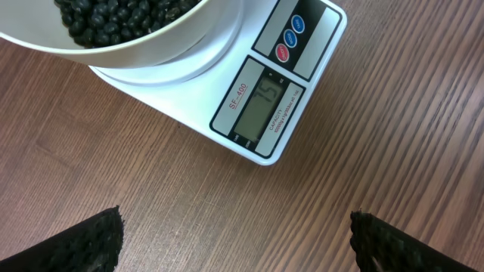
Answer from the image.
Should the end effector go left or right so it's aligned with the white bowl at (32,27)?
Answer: Left
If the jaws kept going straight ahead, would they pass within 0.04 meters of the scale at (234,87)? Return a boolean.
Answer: True
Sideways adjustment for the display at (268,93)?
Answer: Right by 0.021 meters
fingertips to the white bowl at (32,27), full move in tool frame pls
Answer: Left by 0.130 meters; up by 0.067 meters; forward by 0.094 meters
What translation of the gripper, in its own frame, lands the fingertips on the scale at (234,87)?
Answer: Left by 0.006 meters; up by 0.021 meters; forward by 0.125 meters
